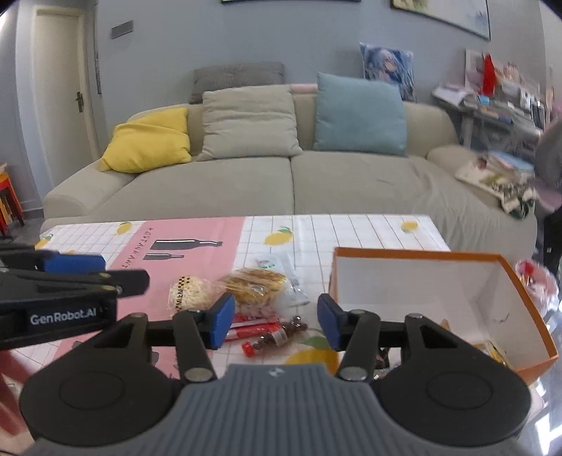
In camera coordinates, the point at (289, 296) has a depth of 41.4 centimeters.
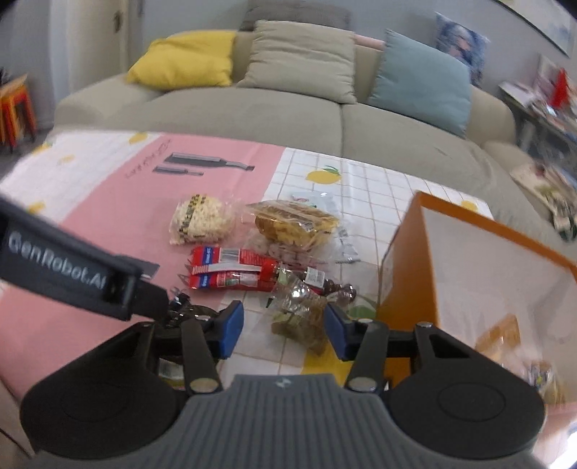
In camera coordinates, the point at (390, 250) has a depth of 27.9 centimeters.
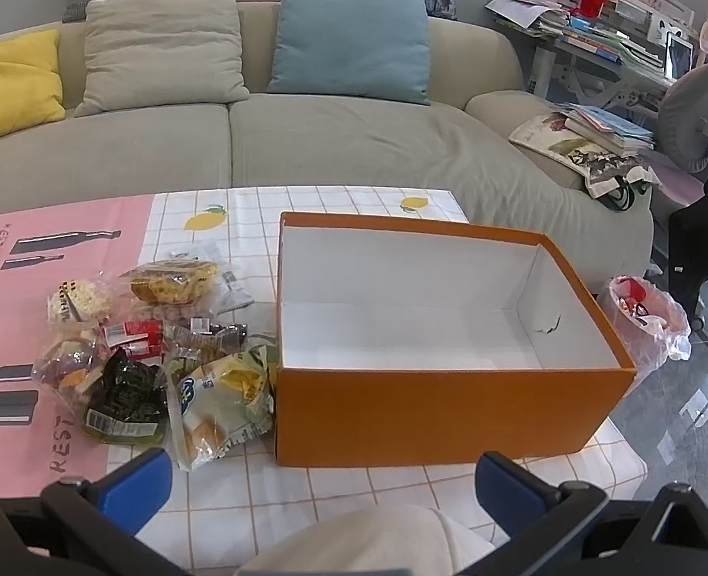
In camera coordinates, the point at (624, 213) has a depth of 97.3 centimeters.
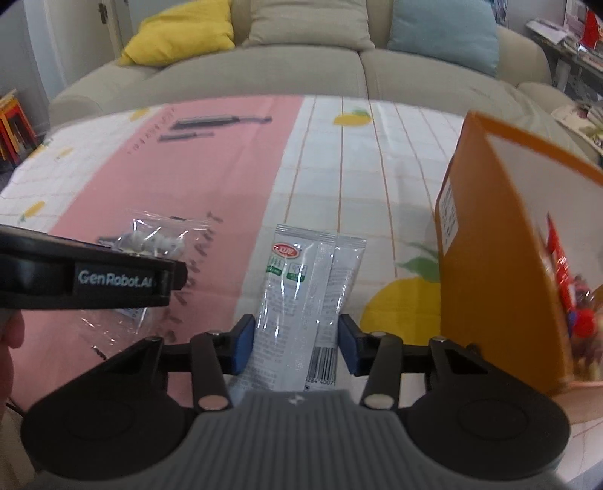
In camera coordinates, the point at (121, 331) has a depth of 18.3 centimeters.
